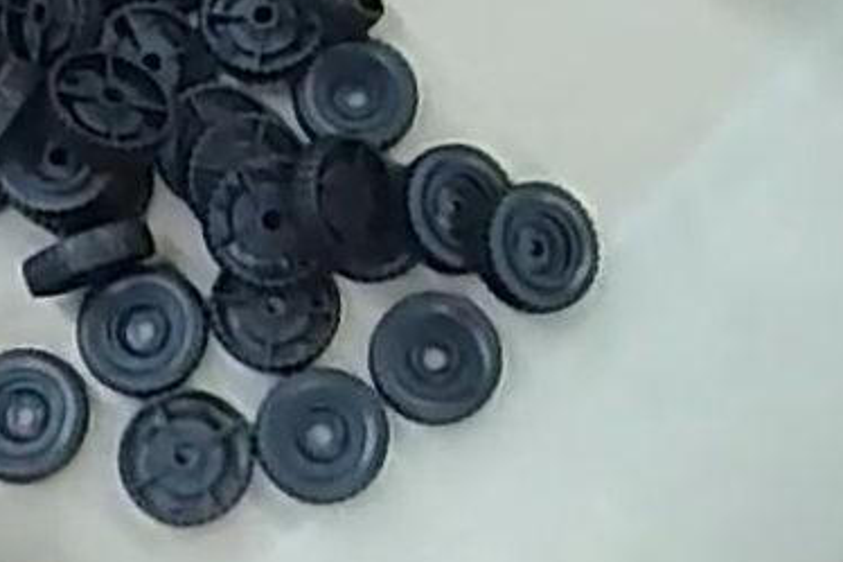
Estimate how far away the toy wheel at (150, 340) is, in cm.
51.8
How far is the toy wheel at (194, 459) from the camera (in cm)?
50.5
